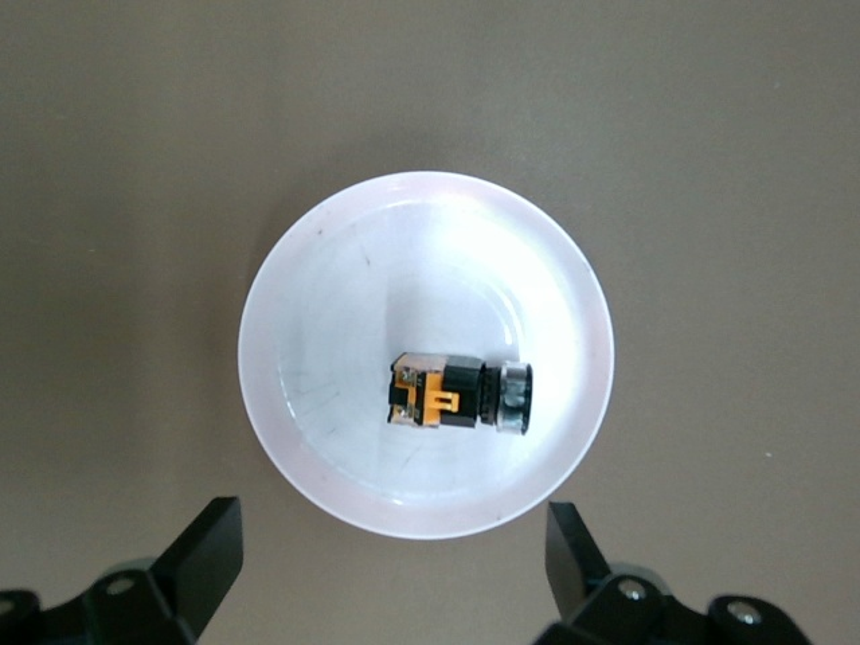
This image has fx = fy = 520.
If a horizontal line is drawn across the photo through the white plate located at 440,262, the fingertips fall below it.
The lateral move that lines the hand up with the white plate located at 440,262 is 1.5 cm right.
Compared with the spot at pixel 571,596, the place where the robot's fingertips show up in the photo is higher.
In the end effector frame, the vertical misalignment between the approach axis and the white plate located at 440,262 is 7.9 cm up.
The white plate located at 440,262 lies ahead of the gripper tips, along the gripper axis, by 10.8 cm.
